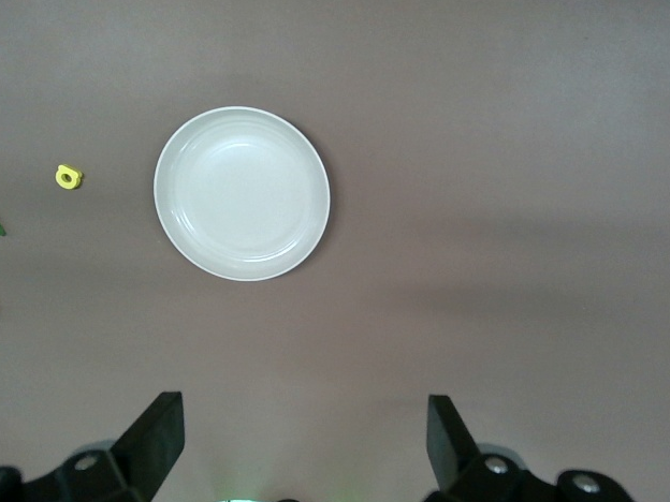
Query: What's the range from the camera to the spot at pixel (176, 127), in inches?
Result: 18.5 inches
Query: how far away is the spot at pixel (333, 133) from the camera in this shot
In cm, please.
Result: 46.8 centimetres
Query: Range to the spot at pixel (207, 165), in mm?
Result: 476 millimetres
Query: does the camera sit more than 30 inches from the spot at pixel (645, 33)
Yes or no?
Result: no
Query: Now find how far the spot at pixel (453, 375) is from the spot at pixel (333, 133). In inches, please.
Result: 14.0 inches
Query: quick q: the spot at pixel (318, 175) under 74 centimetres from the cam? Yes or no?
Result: yes
